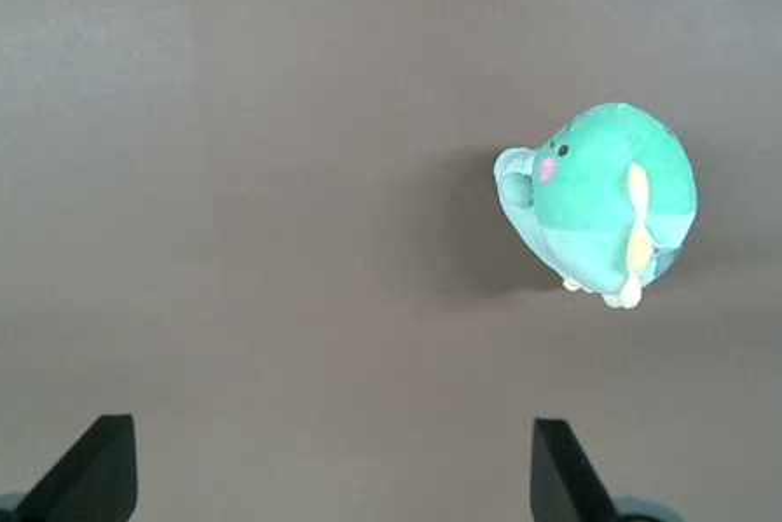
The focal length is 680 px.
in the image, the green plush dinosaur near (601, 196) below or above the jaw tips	above
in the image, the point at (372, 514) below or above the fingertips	below
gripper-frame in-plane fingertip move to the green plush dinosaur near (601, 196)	6 inches right, 1 inch up
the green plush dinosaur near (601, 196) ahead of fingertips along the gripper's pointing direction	10 inches
